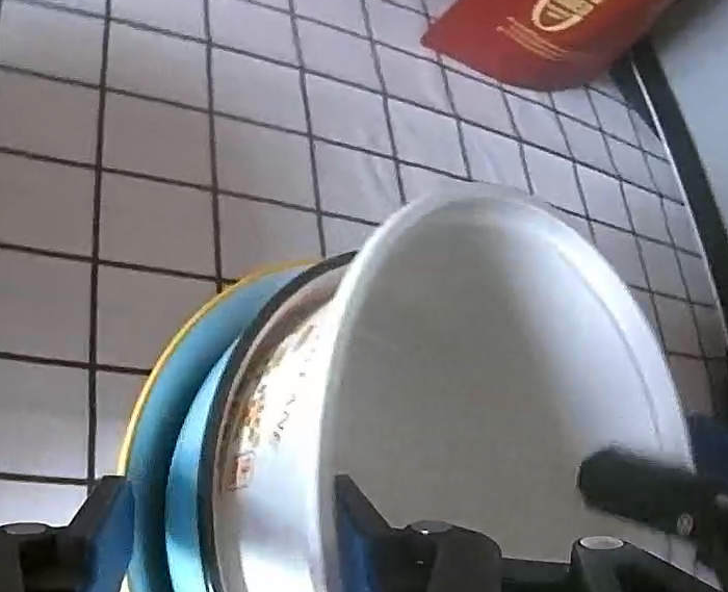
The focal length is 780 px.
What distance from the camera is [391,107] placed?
1.267 feet

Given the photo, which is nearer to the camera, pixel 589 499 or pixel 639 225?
pixel 589 499

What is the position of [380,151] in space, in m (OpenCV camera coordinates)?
(0.009, -0.069, 0.368)

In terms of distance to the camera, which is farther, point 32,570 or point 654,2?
point 654,2

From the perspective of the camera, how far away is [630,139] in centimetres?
52.8

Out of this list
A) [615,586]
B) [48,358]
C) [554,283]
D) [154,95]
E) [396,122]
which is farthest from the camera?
[396,122]

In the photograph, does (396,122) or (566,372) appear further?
(396,122)

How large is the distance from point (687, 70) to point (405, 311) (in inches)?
17.16

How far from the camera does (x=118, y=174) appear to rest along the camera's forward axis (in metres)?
0.278

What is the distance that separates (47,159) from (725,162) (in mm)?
421

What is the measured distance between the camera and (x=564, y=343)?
0.626ft

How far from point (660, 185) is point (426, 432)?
42.1 cm

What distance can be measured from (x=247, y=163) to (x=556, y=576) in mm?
254

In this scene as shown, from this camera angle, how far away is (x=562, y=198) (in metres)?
0.443

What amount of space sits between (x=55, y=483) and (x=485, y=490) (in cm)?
13.1

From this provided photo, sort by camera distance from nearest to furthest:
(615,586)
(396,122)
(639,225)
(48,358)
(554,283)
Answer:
(615,586) < (554,283) < (48,358) < (396,122) < (639,225)

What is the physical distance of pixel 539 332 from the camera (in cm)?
18.8

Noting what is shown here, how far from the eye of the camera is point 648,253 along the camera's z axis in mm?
478

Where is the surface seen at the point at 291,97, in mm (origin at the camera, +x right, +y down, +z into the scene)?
(-32, -92, 349)

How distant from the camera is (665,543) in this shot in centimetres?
20.2

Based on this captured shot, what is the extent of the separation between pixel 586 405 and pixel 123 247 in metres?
0.169

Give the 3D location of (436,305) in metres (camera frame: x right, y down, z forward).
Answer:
(0.017, 0.002, 0.175)

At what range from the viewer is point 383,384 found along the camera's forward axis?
169 millimetres
